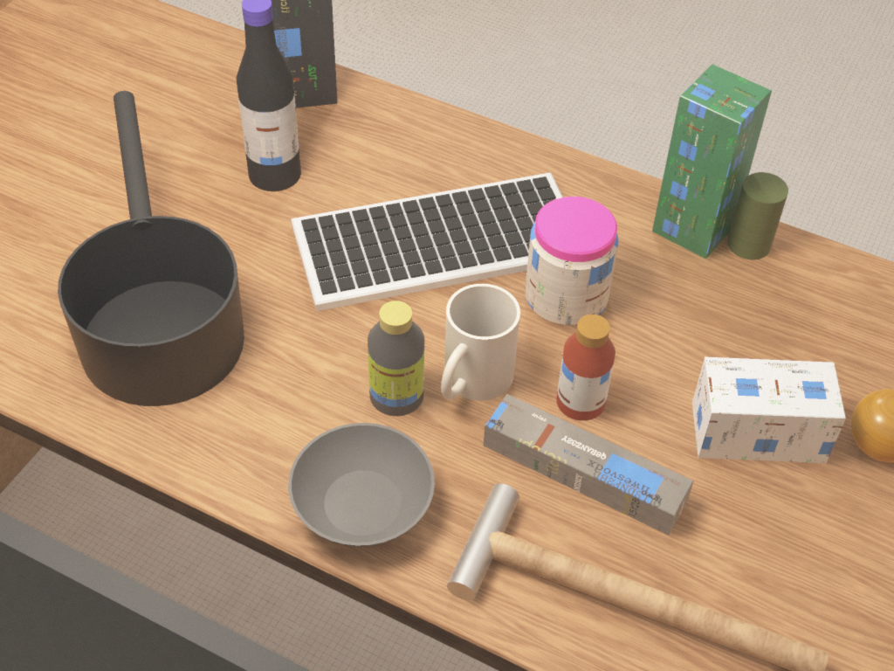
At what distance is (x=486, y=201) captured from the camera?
1.417 metres

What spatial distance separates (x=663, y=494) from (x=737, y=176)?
0.371 meters

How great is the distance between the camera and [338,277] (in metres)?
1.340

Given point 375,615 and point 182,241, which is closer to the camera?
point 182,241

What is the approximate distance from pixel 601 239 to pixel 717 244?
0.669 ft

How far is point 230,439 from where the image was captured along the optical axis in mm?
1222

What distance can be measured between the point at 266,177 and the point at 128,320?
23.5 cm

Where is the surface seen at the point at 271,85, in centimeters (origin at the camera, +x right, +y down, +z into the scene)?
(-18.3, -26.1, 133.5)

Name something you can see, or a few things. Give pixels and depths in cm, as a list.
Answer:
- box (767, 410): 116.8 cm
- jar (571, 259): 125.0 cm

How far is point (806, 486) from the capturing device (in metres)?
1.203

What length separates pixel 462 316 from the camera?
1.256 metres

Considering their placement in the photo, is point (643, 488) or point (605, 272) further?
point (605, 272)

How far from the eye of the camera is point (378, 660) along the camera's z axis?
1895mm

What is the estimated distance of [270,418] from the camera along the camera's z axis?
1.239 meters

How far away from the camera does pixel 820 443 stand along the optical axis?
3.922 feet

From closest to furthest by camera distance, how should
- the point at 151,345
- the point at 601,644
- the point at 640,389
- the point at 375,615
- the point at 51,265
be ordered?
the point at 601,644
the point at 151,345
the point at 640,389
the point at 51,265
the point at 375,615

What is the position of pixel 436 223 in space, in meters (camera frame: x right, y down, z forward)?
(-0.012, -0.122, 1.393)

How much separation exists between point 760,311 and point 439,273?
34.1cm
